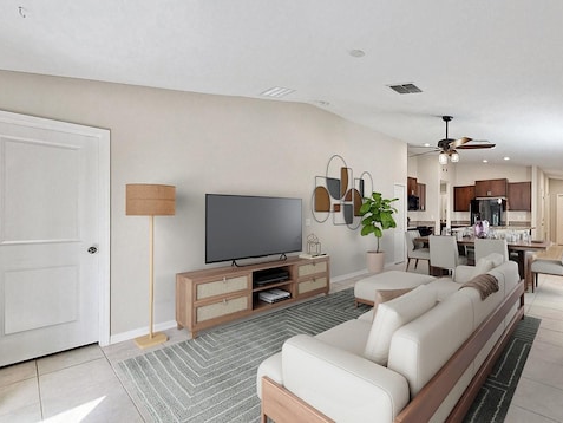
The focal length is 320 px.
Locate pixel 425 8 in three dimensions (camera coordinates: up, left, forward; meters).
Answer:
(1.28, -0.92, 1.90)

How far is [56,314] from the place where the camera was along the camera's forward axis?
314 cm

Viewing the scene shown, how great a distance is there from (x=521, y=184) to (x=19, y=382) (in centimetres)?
1110

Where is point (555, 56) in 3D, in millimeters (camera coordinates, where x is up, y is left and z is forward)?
(1209, -2133, 2229)

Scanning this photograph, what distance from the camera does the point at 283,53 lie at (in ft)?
9.11

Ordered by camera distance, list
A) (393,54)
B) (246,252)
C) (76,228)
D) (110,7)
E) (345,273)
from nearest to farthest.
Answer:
(110,7) → (393,54) → (76,228) → (246,252) → (345,273)

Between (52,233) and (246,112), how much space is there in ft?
8.37

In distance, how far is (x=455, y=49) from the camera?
7.80 ft

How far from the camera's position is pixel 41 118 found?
304cm

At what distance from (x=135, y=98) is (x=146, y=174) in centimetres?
79

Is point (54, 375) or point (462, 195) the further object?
point (462, 195)

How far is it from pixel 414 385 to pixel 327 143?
15.1ft

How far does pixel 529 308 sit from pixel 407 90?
10.6ft

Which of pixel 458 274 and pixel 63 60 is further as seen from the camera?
pixel 458 274

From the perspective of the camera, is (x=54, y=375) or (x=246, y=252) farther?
(x=246, y=252)

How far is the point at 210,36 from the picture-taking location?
244cm

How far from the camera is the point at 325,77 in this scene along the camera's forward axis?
3.36 m

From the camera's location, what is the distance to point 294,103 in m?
4.98

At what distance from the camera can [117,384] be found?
2584 mm

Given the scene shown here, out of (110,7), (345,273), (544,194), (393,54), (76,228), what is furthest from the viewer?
(544,194)

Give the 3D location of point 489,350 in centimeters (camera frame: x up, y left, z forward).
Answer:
(-109, -164, 232)

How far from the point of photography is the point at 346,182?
5825 millimetres

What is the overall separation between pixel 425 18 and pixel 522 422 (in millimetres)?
2664
